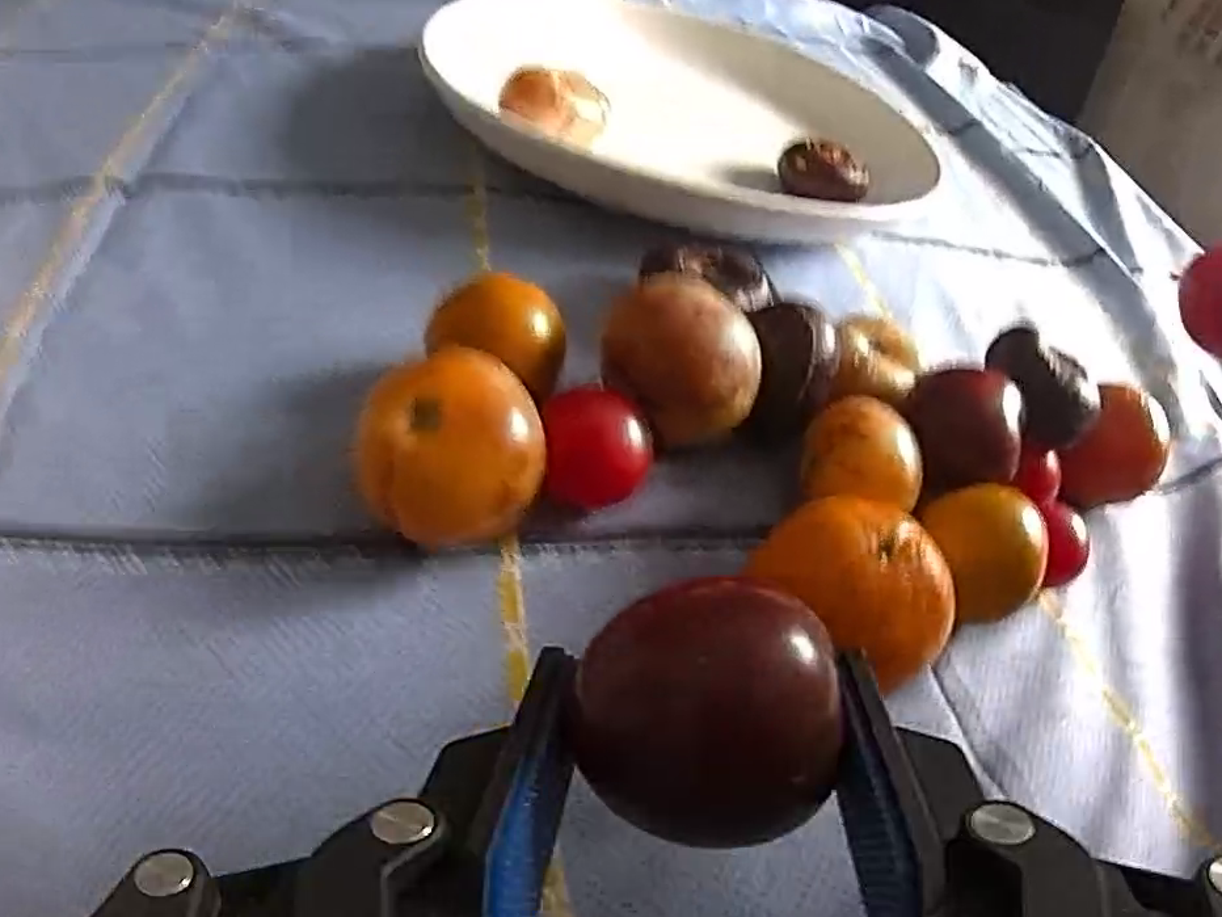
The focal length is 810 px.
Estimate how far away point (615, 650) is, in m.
0.10
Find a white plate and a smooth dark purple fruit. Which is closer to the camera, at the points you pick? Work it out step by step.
White plate: pixel (707, 102), depth ~ 40.3 cm
Smooth dark purple fruit: pixel (707, 695), depth ~ 9.2 cm
Depths: 9.2 < 40.3
Closer: smooth dark purple fruit
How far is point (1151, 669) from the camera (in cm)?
21.2
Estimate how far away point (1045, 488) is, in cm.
22.9
